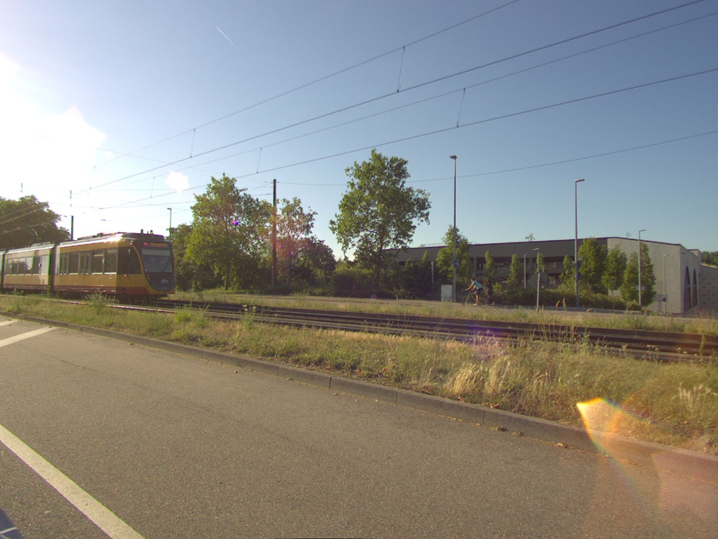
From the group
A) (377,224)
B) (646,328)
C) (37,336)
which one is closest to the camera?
(37,336)

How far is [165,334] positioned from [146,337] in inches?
15.0

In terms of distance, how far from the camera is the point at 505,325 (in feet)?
43.6

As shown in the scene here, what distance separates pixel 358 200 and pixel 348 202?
0.85 m

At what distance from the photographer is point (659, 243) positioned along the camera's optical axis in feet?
262

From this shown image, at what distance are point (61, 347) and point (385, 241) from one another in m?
27.5

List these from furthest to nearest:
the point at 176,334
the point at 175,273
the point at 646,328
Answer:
the point at 175,273, the point at 646,328, the point at 176,334

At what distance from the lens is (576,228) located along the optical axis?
32.9 m

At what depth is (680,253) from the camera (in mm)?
78426

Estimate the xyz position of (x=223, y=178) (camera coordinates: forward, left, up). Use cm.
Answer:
(5125, 1589, 1036)

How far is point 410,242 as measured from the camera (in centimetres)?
3489

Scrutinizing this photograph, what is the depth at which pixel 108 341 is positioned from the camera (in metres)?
9.68

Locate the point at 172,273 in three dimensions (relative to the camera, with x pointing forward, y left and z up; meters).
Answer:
(22.10, 9.47, -0.18)

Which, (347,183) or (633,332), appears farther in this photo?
(347,183)

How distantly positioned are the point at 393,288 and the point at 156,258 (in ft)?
59.0

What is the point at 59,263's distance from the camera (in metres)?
28.2

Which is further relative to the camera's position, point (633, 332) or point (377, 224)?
point (377, 224)

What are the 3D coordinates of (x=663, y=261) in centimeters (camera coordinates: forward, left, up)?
(7961, -5120, 141)

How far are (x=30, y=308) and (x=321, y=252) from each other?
2794 cm

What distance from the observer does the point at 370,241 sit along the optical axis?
122ft

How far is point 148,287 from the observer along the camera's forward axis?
21288 millimetres

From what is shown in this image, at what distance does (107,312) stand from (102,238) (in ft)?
44.1

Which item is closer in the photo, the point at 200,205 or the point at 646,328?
the point at 646,328
